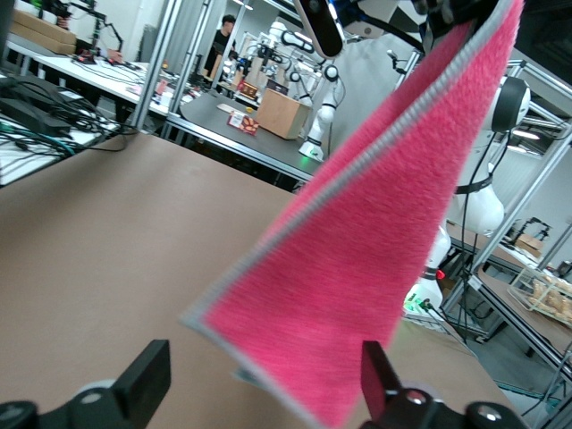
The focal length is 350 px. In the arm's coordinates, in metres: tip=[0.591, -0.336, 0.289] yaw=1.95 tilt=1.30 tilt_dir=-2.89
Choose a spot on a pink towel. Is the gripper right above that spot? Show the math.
Pink towel: pixel (323, 285)
Where the gripper would land: (267, 349)
Gap right in the picture: about 0.013 m
Gap up in the picture: about 0.010 m
Picture right, in the arm's axes = (cos(yaw), sin(yaw)) = (cos(1.95), sin(1.95)) = (-0.370, 0.929)
Picture up, in the arm's axes = (-sin(yaw), cos(yaw)) = (-0.929, -0.370)
Move = gap right * picture right + gap up * picture up = 0.013 * (-0.370, 0.929) + 0.010 * (-0.929, -0.370) = (-0.014, 0.008) m
Goal = tip + move = (0.591, -0.336) + (-0.014, 0.008) = (0.577, -0.328) m
Length of the move = sqrt((-0.014)^2 + 0.008^2) = 0.016 m
Lined up (within 0.02 m)? 0.016 < 0.02, so yes
